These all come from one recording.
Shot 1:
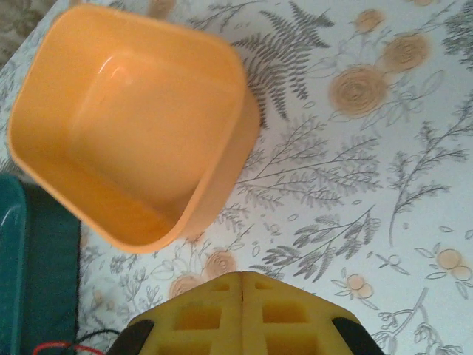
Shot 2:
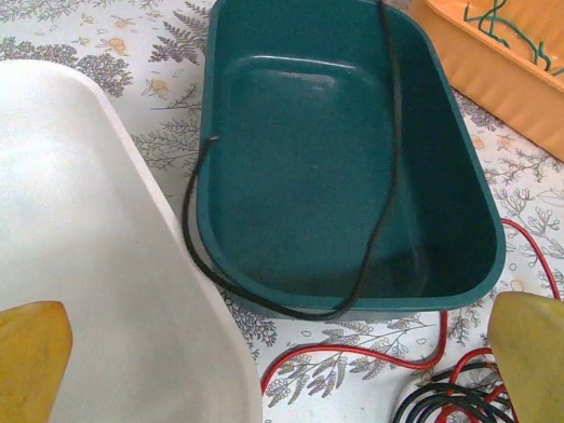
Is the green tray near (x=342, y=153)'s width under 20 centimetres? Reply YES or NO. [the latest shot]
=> YES
